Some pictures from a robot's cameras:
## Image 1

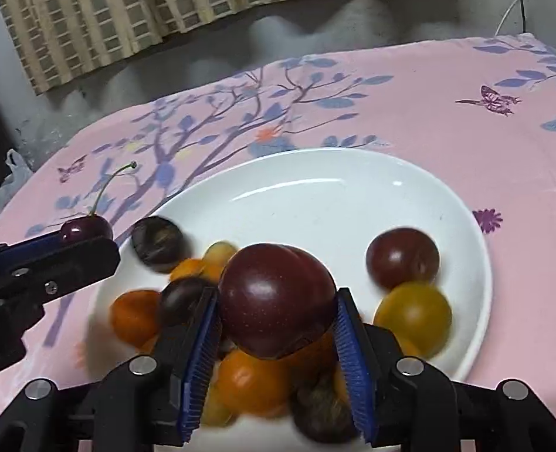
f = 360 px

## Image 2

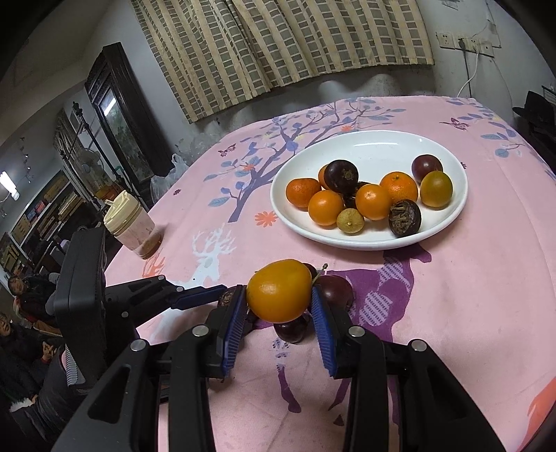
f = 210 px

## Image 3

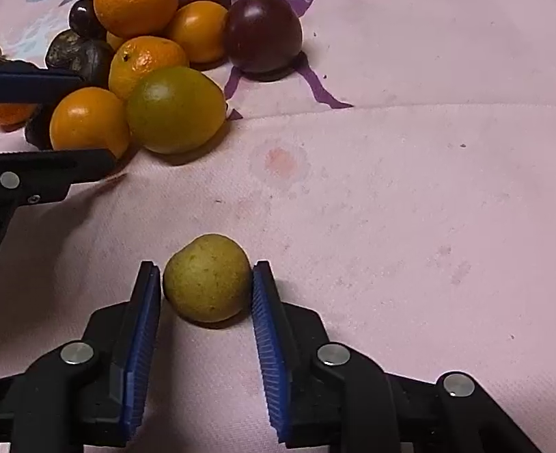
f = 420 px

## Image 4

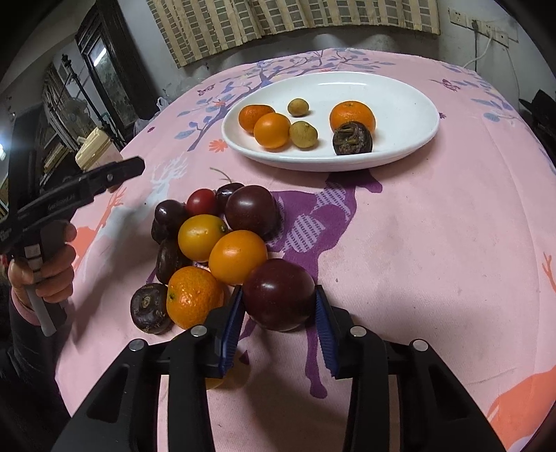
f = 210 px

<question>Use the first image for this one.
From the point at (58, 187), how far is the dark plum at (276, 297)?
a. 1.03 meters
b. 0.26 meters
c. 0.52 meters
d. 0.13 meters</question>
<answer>c</answer>
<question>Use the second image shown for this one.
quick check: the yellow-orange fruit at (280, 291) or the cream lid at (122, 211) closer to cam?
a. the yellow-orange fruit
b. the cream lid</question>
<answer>a</answer>
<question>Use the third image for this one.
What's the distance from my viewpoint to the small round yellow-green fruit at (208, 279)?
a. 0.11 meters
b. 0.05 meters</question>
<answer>a</answer>
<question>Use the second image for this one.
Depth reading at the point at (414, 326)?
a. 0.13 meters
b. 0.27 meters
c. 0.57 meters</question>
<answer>a</answer>
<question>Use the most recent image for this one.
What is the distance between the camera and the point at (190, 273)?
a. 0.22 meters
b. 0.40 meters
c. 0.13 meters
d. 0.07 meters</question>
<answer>c</answer>
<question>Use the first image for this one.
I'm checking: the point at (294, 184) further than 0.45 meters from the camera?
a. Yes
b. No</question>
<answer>b</answer>
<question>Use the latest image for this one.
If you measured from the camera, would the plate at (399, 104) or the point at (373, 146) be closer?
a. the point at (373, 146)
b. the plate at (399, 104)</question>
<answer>a</answer>
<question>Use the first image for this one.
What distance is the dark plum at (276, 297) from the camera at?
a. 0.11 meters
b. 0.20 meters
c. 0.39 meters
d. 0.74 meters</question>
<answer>a</answer>
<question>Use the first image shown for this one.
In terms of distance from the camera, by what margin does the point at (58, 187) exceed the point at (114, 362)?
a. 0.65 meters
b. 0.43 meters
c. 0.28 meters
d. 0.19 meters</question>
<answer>c</answer>
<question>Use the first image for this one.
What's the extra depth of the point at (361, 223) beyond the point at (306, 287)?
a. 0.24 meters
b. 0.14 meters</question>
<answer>b</answer>
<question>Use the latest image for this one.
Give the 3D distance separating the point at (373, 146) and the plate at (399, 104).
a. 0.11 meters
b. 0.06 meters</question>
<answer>a</answer>
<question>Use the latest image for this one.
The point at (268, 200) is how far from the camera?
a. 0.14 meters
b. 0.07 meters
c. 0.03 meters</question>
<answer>a</answer>
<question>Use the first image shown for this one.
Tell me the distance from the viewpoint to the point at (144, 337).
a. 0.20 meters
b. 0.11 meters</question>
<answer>a</answer>
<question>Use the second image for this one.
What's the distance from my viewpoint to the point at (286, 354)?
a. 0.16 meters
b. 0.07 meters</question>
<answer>a</answer>
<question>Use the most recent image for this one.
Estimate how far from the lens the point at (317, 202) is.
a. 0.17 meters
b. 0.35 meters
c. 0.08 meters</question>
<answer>a</answer>
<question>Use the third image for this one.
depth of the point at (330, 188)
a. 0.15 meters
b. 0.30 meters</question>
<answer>a</answer>
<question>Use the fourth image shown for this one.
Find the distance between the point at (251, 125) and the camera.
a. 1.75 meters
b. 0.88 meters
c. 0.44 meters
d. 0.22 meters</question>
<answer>d</answer>
